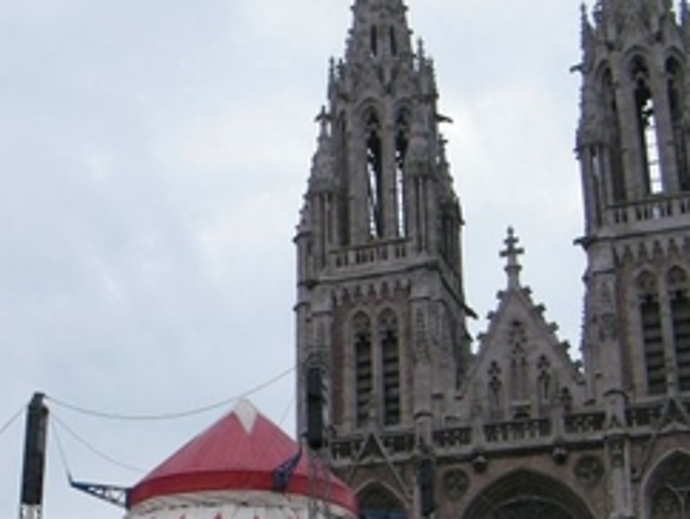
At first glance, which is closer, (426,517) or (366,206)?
(426,517)

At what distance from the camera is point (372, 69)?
164 ft

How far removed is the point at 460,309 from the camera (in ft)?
158

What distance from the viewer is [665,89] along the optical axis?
46.5m

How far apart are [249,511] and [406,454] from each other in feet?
64.3

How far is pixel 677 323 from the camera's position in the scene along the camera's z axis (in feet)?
139

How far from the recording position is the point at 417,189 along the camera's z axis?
1848 inches

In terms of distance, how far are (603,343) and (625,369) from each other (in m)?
1.02

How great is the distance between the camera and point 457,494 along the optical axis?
41360 millimetres

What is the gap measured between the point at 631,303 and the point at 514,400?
449 centimetres

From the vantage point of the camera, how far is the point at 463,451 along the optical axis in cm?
4173

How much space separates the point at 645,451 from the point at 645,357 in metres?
3.14

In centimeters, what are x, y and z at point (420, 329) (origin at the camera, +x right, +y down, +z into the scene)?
(235, 223, 4403)

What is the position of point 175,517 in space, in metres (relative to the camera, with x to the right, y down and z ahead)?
(-2.88, 4.42, 23.13)

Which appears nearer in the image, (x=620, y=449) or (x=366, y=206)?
(x=620, y=449)

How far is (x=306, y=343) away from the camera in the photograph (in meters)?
45.0

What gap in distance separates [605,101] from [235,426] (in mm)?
25401

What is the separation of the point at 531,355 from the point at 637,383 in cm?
344

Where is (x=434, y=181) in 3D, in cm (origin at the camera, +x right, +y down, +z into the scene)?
(293, -257, 4720)

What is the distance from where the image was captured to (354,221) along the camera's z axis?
47.2 meters
